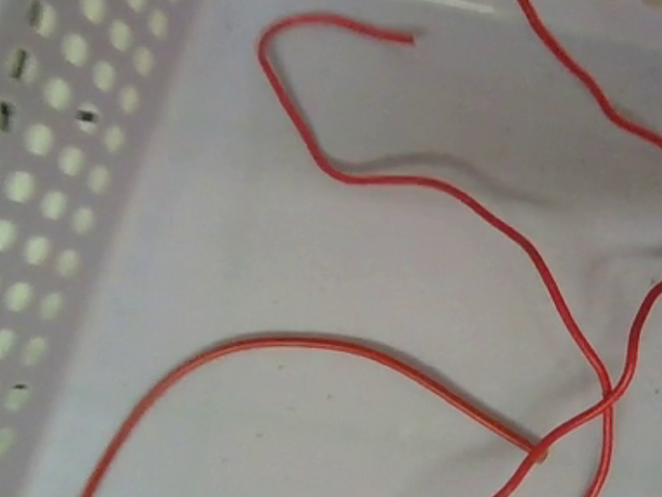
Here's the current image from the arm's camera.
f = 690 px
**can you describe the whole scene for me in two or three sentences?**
several thin red cords or wires curve across a smooth pale surface, and some of them cross near the lower right. along the left side there's a pale panel full of rounded holes, like the side of a plastic basket. the picture is a bit soft, with faint shadows near the cords.

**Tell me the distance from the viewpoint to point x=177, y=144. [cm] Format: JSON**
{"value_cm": 25.4}

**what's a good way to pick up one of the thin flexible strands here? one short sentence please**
pinch it gently on a stretch where it isn't crossing another strand, then lift slowly so it doesn't snag.

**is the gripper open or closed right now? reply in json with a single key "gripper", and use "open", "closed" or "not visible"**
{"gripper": "not visible"}

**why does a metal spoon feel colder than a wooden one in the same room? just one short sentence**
metal conducts heat away from your hand faster than wood does.

